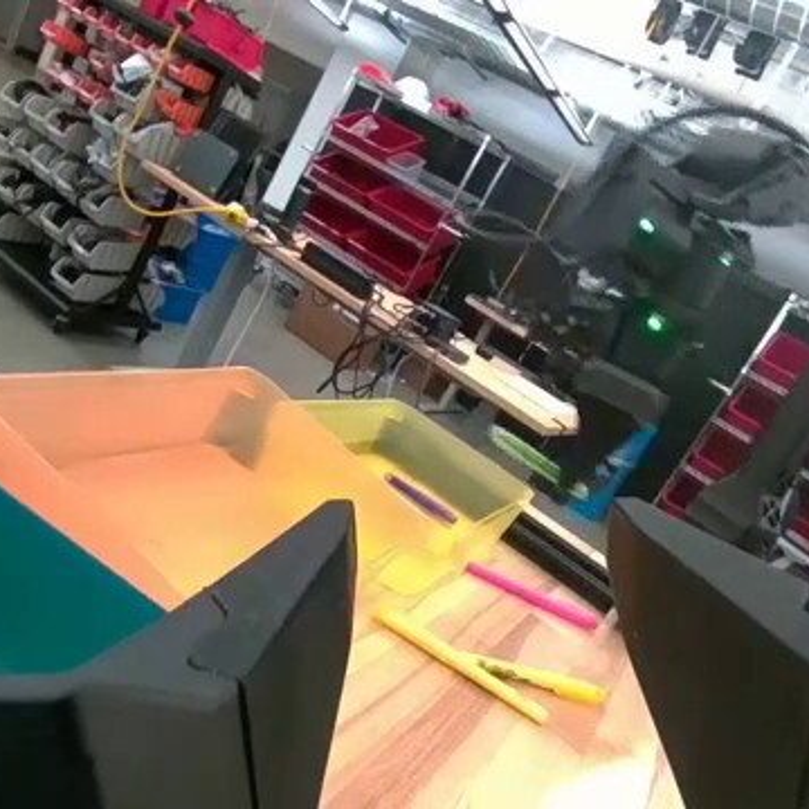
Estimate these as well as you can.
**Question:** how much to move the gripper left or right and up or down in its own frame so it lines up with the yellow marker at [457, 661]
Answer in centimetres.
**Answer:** Right by 1.3 cm, down by 27.4 cm.

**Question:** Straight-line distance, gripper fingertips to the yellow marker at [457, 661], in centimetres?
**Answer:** 41.4 cm.

